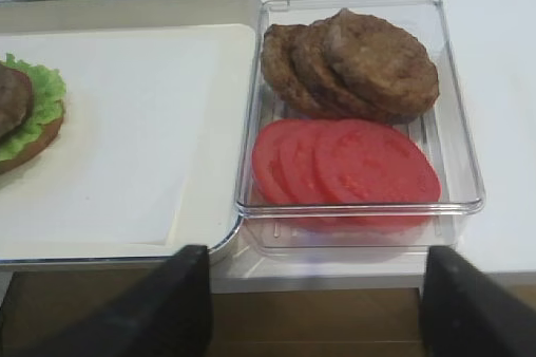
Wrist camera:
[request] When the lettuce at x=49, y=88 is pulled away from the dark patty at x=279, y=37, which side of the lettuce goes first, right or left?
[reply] Left
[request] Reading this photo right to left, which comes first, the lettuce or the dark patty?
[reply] The dark patty
